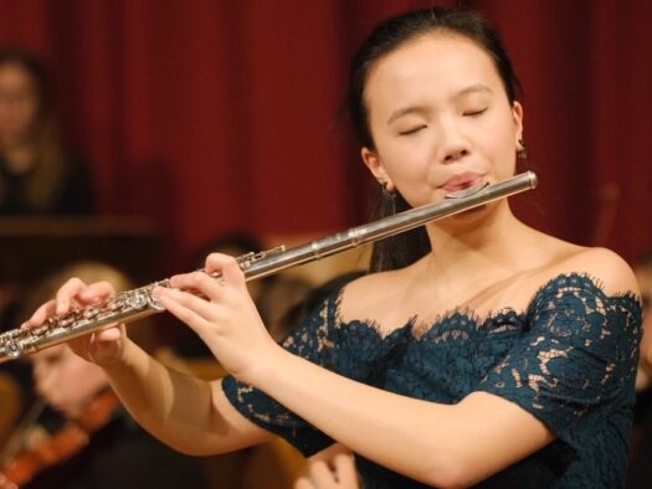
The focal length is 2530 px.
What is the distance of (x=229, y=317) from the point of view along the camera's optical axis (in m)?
2.96

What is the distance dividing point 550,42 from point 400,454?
6349mm

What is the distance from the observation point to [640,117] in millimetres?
9128

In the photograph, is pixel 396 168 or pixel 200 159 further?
pixel 200 159

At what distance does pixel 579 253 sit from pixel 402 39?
416 mm

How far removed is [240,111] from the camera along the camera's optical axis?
9.63 m

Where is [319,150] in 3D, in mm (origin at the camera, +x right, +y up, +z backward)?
(-23, 351, -9470)

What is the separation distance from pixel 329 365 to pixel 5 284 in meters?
5.01

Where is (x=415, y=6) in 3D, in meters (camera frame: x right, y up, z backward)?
(0.13, 0.35, -3.67)

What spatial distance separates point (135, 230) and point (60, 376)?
2.74 meters

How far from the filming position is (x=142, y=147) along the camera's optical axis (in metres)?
9.81

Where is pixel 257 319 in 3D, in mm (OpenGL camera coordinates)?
(-81, -89, -3005)

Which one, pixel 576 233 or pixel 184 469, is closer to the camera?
pixel 184 469

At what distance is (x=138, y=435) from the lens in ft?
19.0

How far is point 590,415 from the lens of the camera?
304 cm

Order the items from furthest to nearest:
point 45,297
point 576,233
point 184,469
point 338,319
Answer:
point 576,233, point 45,297, point 184,469, point 338,319

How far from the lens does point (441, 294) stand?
3.44m

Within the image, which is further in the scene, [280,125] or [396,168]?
[280,125]

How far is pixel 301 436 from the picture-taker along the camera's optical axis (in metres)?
3.64

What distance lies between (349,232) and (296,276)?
4382 mm

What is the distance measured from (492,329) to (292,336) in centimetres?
58

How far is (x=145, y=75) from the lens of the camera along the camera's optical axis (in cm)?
970

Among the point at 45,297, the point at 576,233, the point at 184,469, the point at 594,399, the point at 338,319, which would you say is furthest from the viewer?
the point at 576,233
